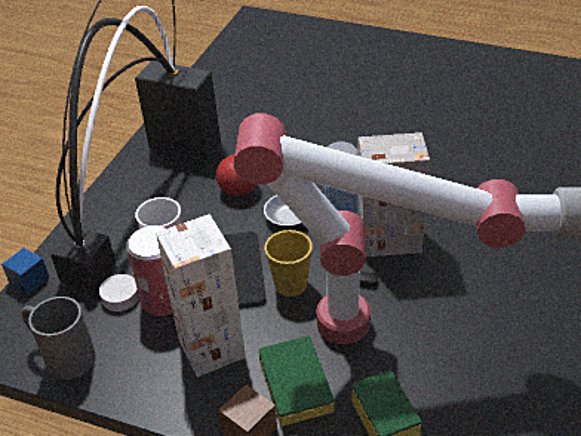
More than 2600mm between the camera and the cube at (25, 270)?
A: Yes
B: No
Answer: B: No
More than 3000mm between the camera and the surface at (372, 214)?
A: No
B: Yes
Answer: A: No
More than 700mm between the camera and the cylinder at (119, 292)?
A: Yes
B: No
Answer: A: Yes
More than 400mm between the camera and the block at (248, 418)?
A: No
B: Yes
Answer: B: Yes
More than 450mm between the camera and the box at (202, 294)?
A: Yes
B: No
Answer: A: Yes
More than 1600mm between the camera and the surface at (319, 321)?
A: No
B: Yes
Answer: A: No
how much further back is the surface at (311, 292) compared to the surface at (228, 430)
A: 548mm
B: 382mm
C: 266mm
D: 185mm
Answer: D: 185mm
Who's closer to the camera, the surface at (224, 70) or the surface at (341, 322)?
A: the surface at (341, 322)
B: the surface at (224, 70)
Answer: A: the surface at (341, 322)
